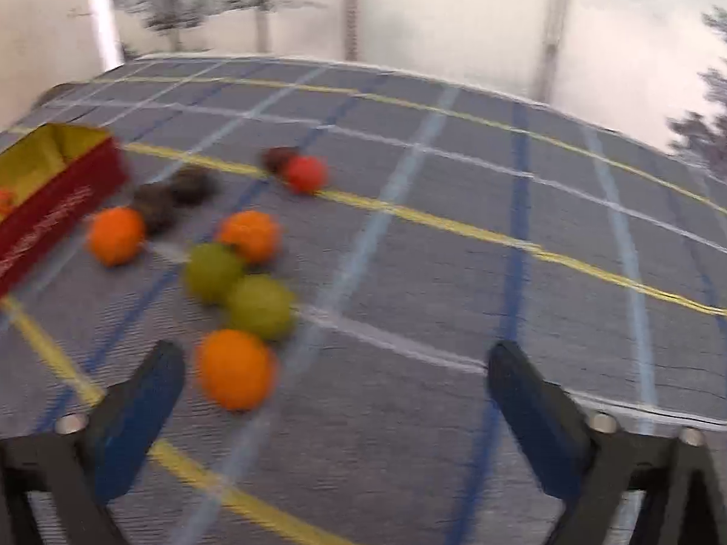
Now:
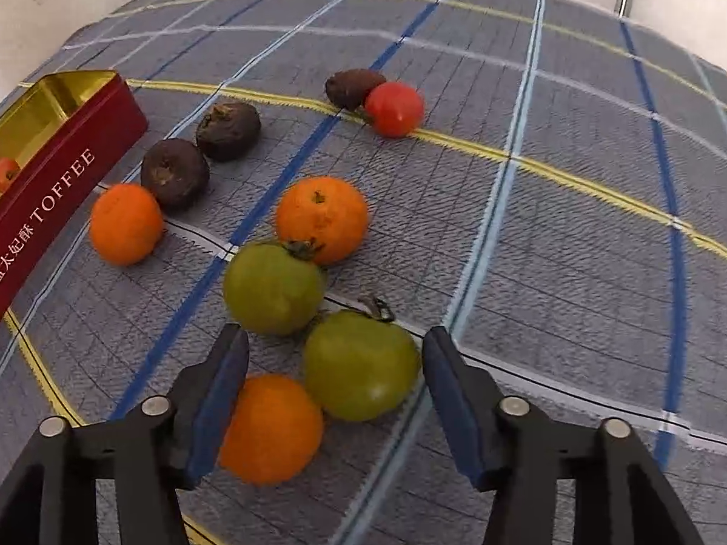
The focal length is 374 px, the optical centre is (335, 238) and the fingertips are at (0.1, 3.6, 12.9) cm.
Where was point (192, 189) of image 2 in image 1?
[162, 219]
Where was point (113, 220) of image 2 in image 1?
[106, 230]
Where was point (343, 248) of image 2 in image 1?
[258, 255]
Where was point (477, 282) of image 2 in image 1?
[349, 282]
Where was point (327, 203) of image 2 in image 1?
[251, 226]
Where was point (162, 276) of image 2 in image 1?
[137, 275]
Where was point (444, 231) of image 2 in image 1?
[330, 252]
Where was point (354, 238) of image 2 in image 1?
[265, 249]
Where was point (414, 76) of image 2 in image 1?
[329, 153]
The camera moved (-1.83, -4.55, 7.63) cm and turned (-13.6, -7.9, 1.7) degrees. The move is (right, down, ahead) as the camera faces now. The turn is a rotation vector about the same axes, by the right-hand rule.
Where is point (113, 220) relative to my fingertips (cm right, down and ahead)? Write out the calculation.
In image 1: (106, 230)
Lens distortion: significant, but it mostly cancels in the depth
With the camera's turn undone = (106, 230) rotated by (13.6, 7.9, -1.7) degrees = (165, 149)
Shift in y = 149 - 220 = -71 px
Pixels from centre = 149 - 238 = -89 px
Depth = (focal length * move down - pixels from centre * move ahead) / shift = (374 * (-4.55) - (-89) * 7.63) / (-71) = (-1701.7 - (-679.07)) / (-71) = -1022.63 / (-71) = 14.4 cm
Right of the camera: about -9.8 cm
Down from the camera: about -0.8 cm
Offset = (right, down, depth) - fingertips = (-9.8, -0.8, 14.4) - (0.1, 3.6, 12.9) = (-9.9, -4.4, 1.5) cm
Between the fingers? no
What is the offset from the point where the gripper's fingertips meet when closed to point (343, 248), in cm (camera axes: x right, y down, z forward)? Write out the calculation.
In image 1: (258, 255)
Lens distortion: small
With the camera's turn undone = (258, 255) rotated by (13.6, 7.9, -1.7) degrees = (309, 167)
Shift in y = 167 - 248 = -81 px
Pixels from centre = 167 - 238 = -71 px
Depth = (focal length * move down - pixels from centre * move ahead) / shift = (374 * (-4.55) - (-71) * 7.63) / (-81) = (-1701.7 - (-541.73)) / (-81) = -1159.97 / (-81) = 14.3 cm
Right of the camera = (x - centre x) * depth / focal length = (343 - 335) * 14.3 / 374 = 0.3 cm
Down from the camera = (y - centre y) * depth / focal length = (248 - 238) * 14.3 / 374 = 0.4 cm
Offset = (right, down, depth) - fingertips = (0.3, 0.4, 14.3) - (0.1, 3.6, 12.9) = (0.2, -3.2, 1.4) cm
Between the fingers? no
